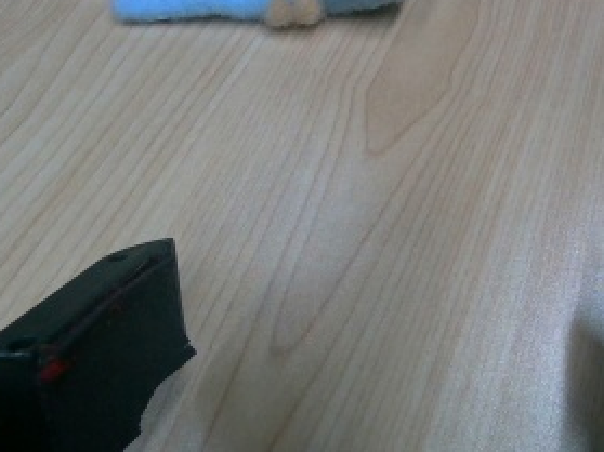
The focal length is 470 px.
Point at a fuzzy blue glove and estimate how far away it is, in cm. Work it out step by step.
Pixel: (299, 7)
Edges: (113, 6), (377, 6)
Size in the image = 377 - 113 = 264 px
Physical size ≈ 9.2 cm
Distance from the camera = focal length × physical size / size in the image = 470 × 9.2 / 264 = 16.4 cm
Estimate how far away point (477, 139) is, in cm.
12.9
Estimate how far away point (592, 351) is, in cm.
10.0
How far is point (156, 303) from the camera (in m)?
0.077
